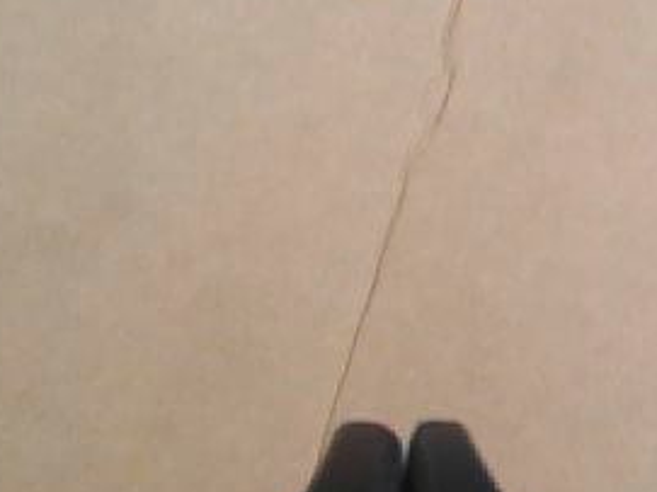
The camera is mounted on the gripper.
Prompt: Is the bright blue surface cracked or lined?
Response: The surface is beige, not blue, and has a thin line across it.

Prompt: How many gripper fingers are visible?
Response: Two fingers.

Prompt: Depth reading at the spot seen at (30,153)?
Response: 30.2cm

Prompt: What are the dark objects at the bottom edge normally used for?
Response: They are normally used for gripping and holding things.

